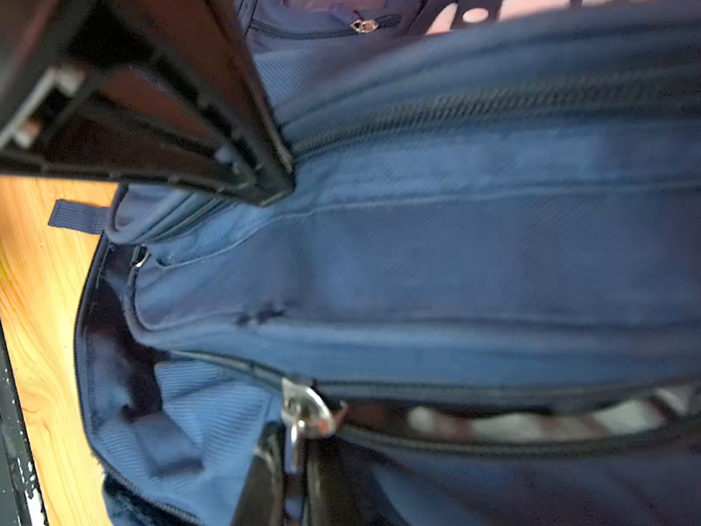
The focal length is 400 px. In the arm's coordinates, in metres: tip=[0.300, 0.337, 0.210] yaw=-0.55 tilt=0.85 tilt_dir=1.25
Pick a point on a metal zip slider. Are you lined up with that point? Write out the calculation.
Metal zip slider: pixel (310, 420)
Spot straight below the gripper: (363, 391)
Gap right in the image ≈ 0.009 m (measured in the arm's xy plane; from this camera angle, the point appears left of the landing spot)
Gap up in the image ≈ 0.005 m (measured in the arm's xy plane; from this camera angle, the point appears below the landing spot)
Image right, in the arm's axes = (cos(yaw), sin(yaw)) = (cos(-0.55), sin(-0.55)) = (0.853, -0.523)
Image up, in the arm's axes = (-sin(yaw), cos(yaw)) = (0.523, 0.853)
Move = gap right × image right + gap up × image up = 0.009 × (0.853, -0.523) + 0.005 × (0.523, 0.853) = (0.010, 0.000) m
New position = tip + move = (0.300, 0.337) + (0.010, 0.000) = (0.310, 0.337) m
Length of the move = √(0.010² + 0.000²) = 0.010 m
Lined up (within 0.02 m)? 0.010 < 0.02, so yes
